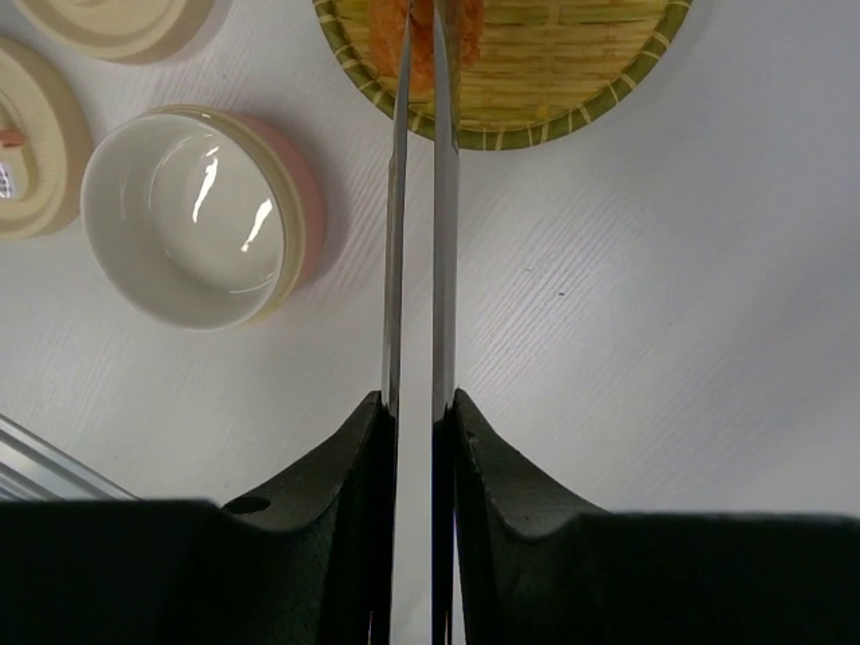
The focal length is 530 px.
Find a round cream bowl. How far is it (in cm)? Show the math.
Pixel: (202, 202)
Endpoints: (121, 293), (279, 134)
Apparent size = sqrt((279 - 121)^2 + (293 - 134)^2) = 224 px
True size ≈ 11.8 cm
Depth = focal length * true size / apparent size = 530 * 11.8 / 224 = 27.9 cm
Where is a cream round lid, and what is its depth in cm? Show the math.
Pixel: (46, 141)
Endpoints: (46, 62), (46, 231)
Apparent size = 231 - 62 = 169 px
True size ≈ 9.5 cm
Depth = focal length * true size / apparent size = 530 * 9.5 / 169 = 29.8 cm
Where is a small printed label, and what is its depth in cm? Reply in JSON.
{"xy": [7, 182], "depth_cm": 30.3}
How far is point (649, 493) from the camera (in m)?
0.34
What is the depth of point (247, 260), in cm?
30.8
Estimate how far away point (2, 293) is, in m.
0.35
